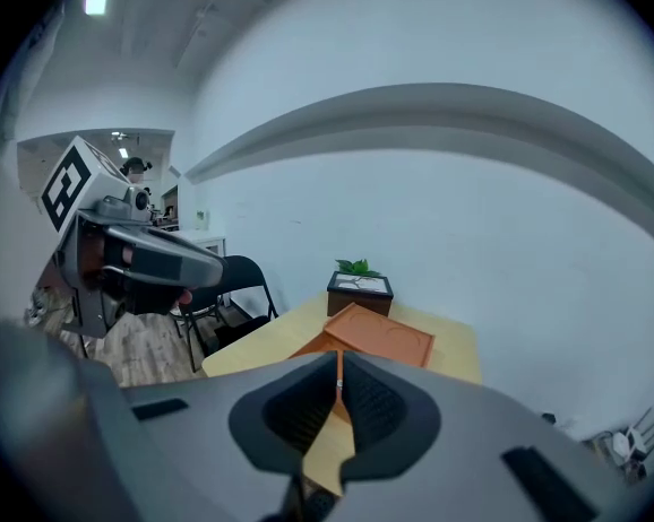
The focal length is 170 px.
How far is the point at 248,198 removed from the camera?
1210 mm

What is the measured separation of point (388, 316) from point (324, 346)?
28.8 centimetres

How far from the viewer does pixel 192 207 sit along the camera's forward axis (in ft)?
7.427

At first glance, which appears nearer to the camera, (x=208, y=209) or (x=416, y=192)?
(x=416, y=192)

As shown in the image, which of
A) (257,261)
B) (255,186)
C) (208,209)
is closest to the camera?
(255,186)

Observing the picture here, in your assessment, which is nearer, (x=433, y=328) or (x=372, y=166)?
(x=433, y=328)

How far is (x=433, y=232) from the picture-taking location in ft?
1.756

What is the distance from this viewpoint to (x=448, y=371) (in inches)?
13.18

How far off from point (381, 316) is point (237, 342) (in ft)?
1.337

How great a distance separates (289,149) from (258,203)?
435mm

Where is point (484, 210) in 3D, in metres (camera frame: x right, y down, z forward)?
(0.506, -0.171, 0.416)

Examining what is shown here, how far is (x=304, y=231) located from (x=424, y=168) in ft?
2.073

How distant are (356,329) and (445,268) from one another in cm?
40.0

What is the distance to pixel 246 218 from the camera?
1.274 m

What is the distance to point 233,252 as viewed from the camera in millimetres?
1537

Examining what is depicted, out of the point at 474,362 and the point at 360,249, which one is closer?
the point at 474,362

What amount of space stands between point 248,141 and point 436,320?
1467 millimetres

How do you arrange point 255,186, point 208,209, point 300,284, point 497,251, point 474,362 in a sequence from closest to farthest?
1. point 474,362
2. point 497,251
3. point 300,284
4. point 255,186
5. point 208,209

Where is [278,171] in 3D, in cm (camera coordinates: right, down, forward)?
(-29.0, -53.6, 95.0)

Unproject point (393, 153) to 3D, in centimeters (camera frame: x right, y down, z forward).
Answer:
(24.3, -41.2, 56.2)

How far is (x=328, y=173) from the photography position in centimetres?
75.1

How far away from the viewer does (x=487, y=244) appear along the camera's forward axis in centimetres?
43.0

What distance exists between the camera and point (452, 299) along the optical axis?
531mm
